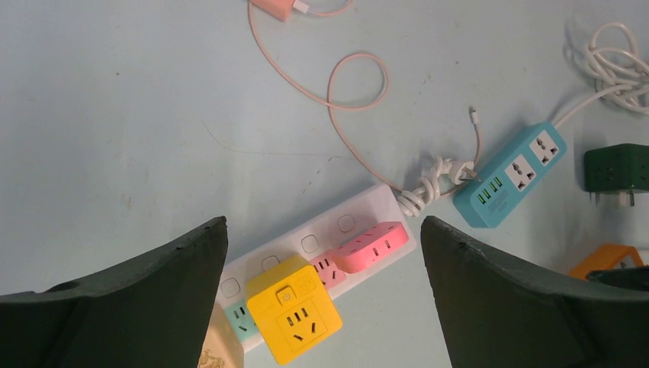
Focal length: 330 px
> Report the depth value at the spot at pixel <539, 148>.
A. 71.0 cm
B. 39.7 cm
B.
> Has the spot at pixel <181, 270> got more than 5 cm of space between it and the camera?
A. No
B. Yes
B.
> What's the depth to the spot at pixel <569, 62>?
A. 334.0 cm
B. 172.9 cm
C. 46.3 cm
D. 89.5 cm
C.
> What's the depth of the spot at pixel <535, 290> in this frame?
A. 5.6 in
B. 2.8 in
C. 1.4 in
B.
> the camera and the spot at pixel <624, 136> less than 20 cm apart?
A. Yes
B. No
B.
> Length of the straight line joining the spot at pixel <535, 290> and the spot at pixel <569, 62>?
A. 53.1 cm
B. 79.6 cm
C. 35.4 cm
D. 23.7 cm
A.
